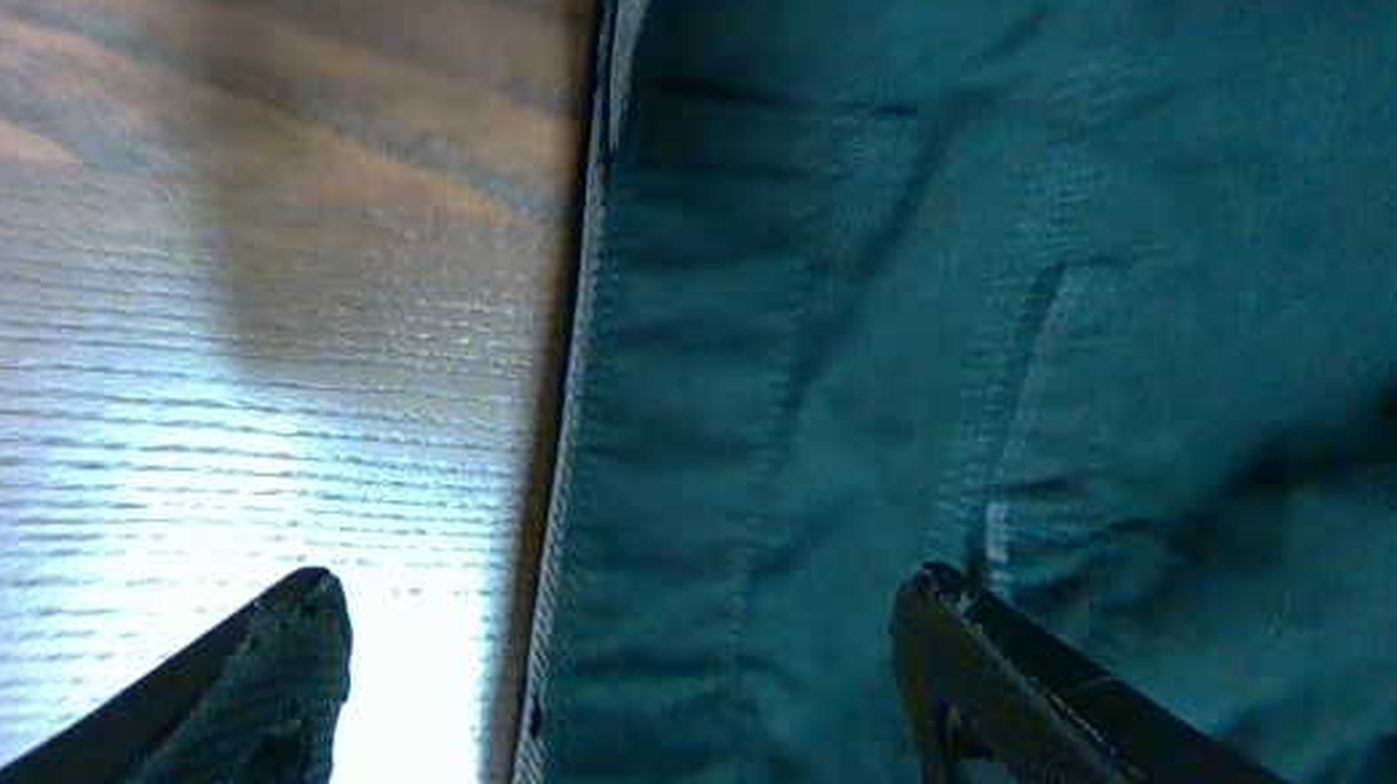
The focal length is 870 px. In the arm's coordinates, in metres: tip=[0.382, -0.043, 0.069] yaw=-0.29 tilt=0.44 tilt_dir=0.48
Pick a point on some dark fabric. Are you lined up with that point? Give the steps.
Dark fabric: at (1026, 330)
Where the gripper would land: (487, 416)
Error right in the picture ≈ 0.126 m
Error up in the picture ≈ 0.012 m
Picture right, in the arm's axes = (cos(yaw), sin(yaw)) = (cos(-0.29), sin(-0.29)) = (0.958, -0.286)
Picture up, in the arm's axes = (-sin(yaw), cos(yaw)) = (0.286, 0.958)
Move = error right × picture right + error up × picture up = 0.126 × (0.958, -0.286) + 0.012 × (0.286, 0.958) = (0.124, -0.025) m
Goal = tip + move = (0.382, -0.043) + (0.124, -0.025) = (0.506, -0.068) m
Length of the move = √(0.124² + (-0.025)²) = 0.126 m
Lined up (within 0.02 m)? 0.126 ≥ 0.02, so no
